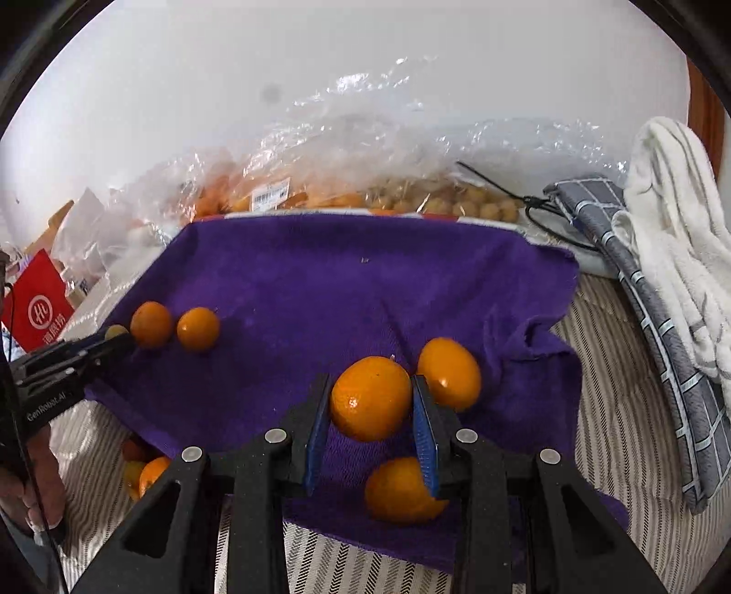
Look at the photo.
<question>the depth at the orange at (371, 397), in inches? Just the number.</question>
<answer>3.8</answer>
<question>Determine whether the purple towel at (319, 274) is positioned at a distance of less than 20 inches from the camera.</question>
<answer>yes</answer>
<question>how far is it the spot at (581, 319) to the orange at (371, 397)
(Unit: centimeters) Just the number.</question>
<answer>18.2</answer>
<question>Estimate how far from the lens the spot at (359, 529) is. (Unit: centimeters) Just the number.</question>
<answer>9.7</answer>
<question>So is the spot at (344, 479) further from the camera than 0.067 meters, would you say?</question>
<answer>yes</answer>
